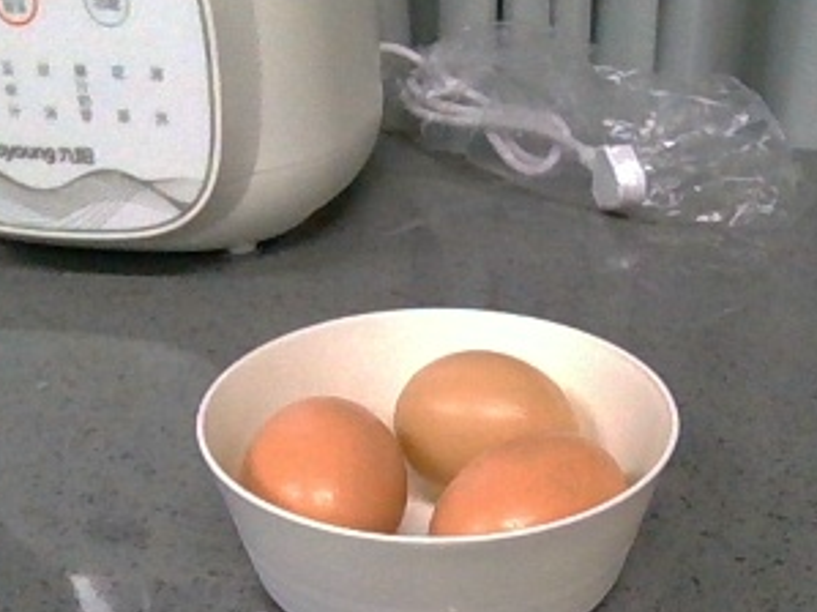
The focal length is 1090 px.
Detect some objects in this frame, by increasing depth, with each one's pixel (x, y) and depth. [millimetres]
1. brown egg: [528, 482], 251 mm
2. brown egg: [321, 457], 264 mm
3. brown egg: [457, 408], 287 mm
4. clear plastic bag: [531, 107], 609 mm
5. white power cable: [430, 94], 642 mm

